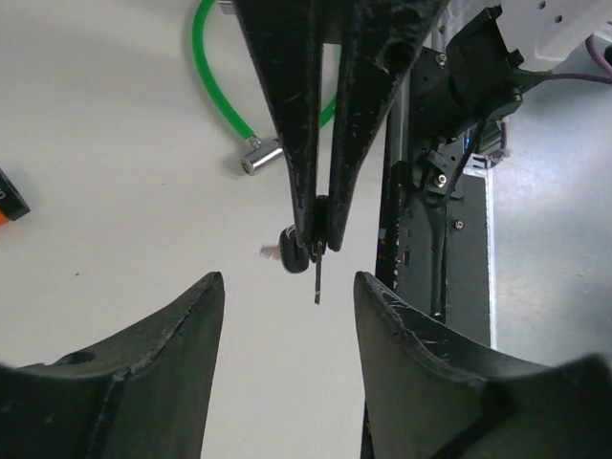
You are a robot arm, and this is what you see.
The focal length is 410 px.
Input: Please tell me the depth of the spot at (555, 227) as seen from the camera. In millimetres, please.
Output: 528 millimetres
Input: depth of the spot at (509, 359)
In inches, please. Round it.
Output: 3 inches
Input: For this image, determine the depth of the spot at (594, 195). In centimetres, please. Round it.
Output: 57 centimetres
